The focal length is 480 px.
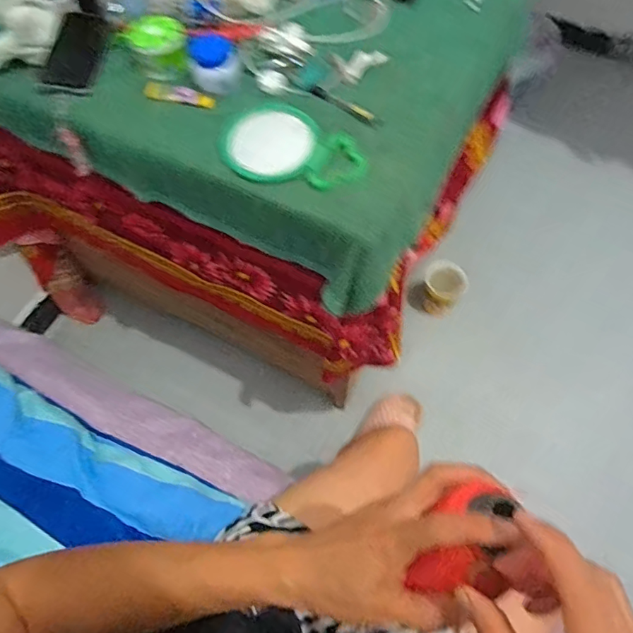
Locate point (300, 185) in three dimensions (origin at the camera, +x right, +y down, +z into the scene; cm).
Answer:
(-1.9, -15.7, 57.8)

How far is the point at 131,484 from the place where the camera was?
59.8cm

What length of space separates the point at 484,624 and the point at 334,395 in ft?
2.972

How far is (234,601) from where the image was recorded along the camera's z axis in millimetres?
315

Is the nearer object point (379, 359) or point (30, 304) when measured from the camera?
point (379, 359)

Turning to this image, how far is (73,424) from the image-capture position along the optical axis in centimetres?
64.5

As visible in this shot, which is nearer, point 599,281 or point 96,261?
point 96,261

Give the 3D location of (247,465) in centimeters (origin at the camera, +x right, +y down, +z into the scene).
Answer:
(-9.8, 21.2, 68.7)

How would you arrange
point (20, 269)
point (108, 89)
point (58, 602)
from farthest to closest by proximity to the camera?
point (20, 269)
point (108, 89)
point (58, 602)

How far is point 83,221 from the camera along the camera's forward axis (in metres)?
0.977

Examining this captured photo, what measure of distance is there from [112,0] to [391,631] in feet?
2.813

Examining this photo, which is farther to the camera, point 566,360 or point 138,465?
point 566,360

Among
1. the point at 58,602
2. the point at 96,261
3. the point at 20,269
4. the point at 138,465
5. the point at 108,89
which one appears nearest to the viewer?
the point at 58,602

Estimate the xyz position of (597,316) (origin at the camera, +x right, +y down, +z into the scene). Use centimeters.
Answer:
(98.5, 0.1, 169.2)

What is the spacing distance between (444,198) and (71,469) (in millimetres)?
751

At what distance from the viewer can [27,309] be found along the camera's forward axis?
47.69 inches

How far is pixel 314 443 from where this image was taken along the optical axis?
1.137 meters

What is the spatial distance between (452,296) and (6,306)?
1.094m

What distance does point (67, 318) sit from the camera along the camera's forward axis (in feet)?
4.317

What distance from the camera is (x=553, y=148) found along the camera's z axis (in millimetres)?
1743

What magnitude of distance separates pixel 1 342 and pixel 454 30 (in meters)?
0.824

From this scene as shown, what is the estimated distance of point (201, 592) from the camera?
0.311m

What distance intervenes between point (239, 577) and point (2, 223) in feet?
3.307
